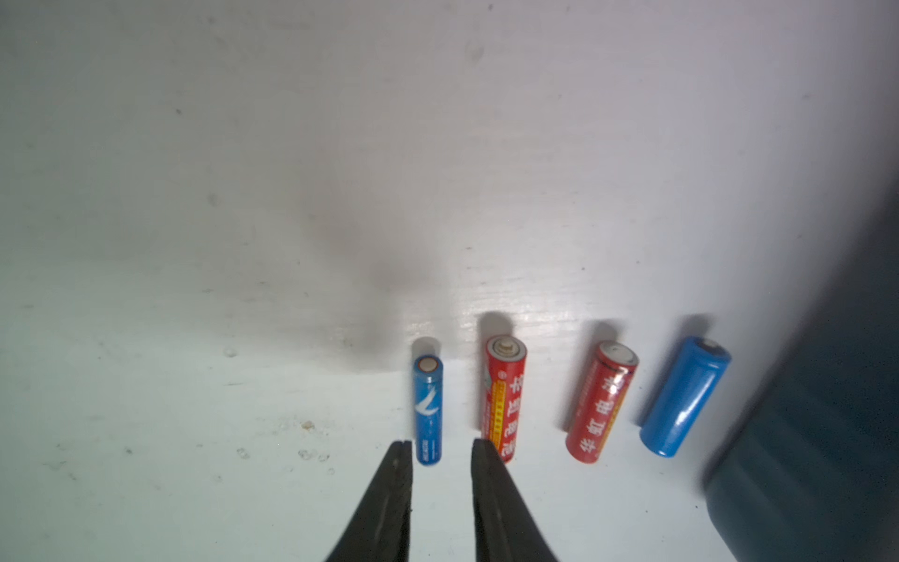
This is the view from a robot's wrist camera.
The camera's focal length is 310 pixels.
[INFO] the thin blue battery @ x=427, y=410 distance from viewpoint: 11cm
